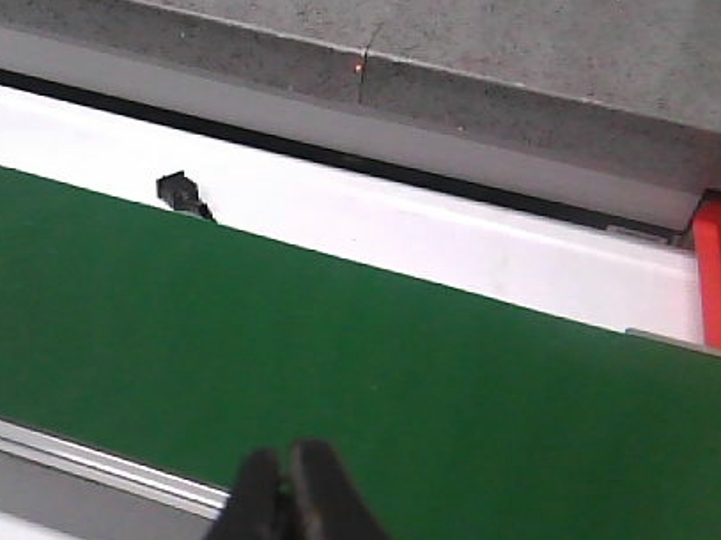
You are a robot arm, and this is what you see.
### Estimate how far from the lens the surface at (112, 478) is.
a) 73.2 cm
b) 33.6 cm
b

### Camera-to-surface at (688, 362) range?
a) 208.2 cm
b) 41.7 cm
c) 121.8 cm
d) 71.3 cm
b

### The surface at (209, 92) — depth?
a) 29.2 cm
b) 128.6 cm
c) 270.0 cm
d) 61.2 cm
d

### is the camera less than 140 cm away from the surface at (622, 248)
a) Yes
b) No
a

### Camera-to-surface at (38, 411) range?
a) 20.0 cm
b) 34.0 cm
b

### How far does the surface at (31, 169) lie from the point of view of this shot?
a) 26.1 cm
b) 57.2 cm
b

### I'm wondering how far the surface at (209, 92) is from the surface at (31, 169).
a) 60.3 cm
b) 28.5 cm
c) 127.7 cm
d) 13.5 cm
d

